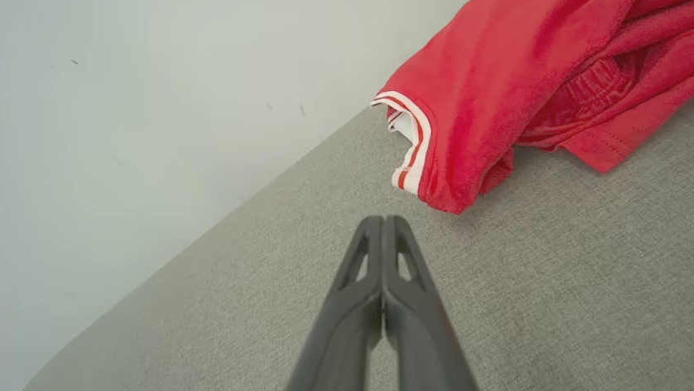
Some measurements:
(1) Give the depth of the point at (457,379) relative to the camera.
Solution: Around 6.1 cm.
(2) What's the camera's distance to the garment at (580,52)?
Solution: Around 18.7 cm.
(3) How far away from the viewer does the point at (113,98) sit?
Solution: Around 59.3 cm.
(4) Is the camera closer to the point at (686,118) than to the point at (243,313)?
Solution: Yes.
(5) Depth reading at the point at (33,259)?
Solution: Around 73.2 cm.
